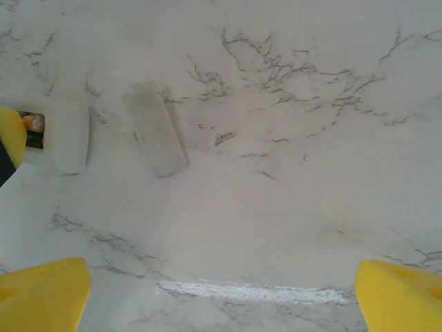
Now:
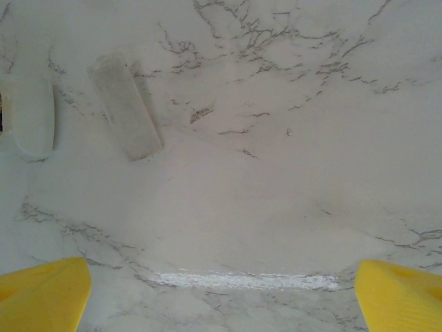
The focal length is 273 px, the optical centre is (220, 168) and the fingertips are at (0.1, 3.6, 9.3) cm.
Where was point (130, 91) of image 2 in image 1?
[161, 115]
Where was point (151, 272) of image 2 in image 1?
[172, 282]
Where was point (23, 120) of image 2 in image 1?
[62, 139]
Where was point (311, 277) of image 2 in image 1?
[323, 291]
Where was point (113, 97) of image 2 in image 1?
[145, 121]
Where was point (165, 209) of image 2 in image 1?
[188, 223]
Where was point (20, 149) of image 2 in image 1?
[57, 165]
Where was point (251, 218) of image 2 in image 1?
[268, 235]
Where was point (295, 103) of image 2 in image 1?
[311, 131]
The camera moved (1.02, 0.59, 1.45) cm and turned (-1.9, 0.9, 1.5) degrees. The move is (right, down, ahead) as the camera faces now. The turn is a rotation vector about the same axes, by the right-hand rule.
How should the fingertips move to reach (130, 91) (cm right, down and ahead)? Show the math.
Same point in image 1: (161, 115)
Lens distortion: small
Corrected for the turn = (161, 115) rotated by (1.9, -0.9, -1.5) degrees = (155, 107)
Shift in x = 155 - 130 = 25 px
Pixels from centre = 155 - 220 = -65 px
Depth = (focal length · move right - pixels from centre · move ahead) / shift = (273 · 1.02 - (-65) · 1.45) / 25 = (278.46 - (-94.25)) / 25 = 372.71 / 25 = 14.9 cm
Right of the camera = (x - centre x) · depth / focal length = (130 - 220) · 14.9 / 273 = -4.9 cm
Down from the camera = (y - centre y) · depth / focal length = (91 - 168) · 14.9 / 273 = -4.2 cm
Offset = (right, down, depth) - fingertips = (-4.9, -4.2, 14.9) - (0.1, 3.6, 9.3) = (-5.0, -7.8, 5.6) cm
Would closing now pinch that exact spot? no
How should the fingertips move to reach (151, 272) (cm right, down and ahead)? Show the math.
Same point in image 1: (172, 282)
Lens distortion: small
Corrected for the turn = (172, 282) rotated by (1.9, -0.9, -1.5) degrees = (171, 273)
Shift in x = 171 - 151 = 20 px
Pixels from centre = 171 - 220 = -49 px
Depth = (focal length · move right - pixels from centre · move ahead) / shift = (273 · 1.02 - (-49) · 1.45) / 20 = (278.46 - (-71.05)) / 20 = 349.51 / 20 = 17.5 cm
Right of the camera = (x - centre x) · depth / focal length = (151 - 220) · 17.5 / 273 = -4.4 cm
Down from the camera = (y - centre y) · depth / focal length = (272 - 168) · 17.5 / 273 = 6.7 cm
Offset = (right, down, depth) - fingertips = (-4.4, 6.7, 17.5) - (0.1, 3.6, 9.3) = (-4.5, 3.1, 8.2) cm
Would closing now pinch that exact spot? no
